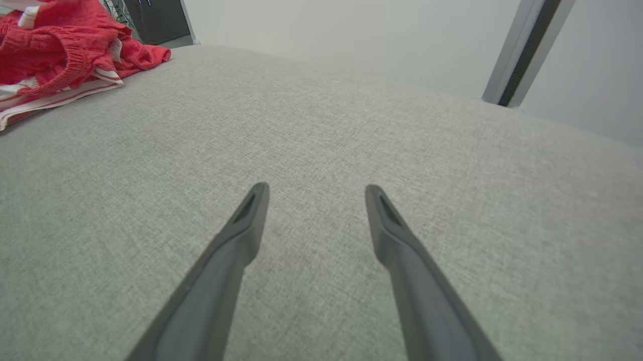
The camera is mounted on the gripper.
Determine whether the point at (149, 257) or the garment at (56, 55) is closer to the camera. The nearer one is the point at (149, 257).
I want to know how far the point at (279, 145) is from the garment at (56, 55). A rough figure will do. My estimate is 12 inches.
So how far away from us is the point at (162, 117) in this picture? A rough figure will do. About 9 inches from the camera.
